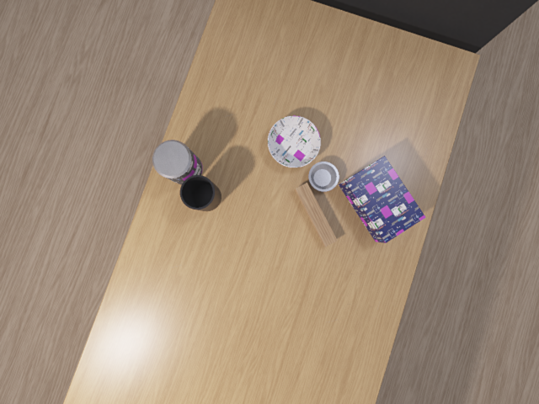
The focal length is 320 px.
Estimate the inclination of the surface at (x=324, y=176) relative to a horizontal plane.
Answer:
Roughly 1 deg.
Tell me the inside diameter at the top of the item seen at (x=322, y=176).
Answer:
Roughly 5.6 cm.
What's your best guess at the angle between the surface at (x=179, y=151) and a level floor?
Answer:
Roughly 0 deg.
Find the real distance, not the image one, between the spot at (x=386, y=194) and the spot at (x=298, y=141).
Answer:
Roughly 22.0 cm.
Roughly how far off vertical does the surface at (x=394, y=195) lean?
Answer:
Roughly 90 deg.
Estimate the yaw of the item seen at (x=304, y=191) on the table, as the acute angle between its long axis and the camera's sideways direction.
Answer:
Roughly 63 deg.
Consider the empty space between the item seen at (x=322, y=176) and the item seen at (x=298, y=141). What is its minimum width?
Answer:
Roughly 1.2 cm.
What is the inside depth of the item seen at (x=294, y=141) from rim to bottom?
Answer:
Roughly 2.9 cm.
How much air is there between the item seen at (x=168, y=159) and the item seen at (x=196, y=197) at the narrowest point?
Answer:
Roughly 0.7 cm.
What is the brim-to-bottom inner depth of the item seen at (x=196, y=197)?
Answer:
Roughly 9.2 cm.
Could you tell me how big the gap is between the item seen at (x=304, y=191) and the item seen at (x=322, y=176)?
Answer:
Roughly 0.6 cm.
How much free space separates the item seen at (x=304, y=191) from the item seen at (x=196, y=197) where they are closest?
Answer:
Roughly 16.2 cm.
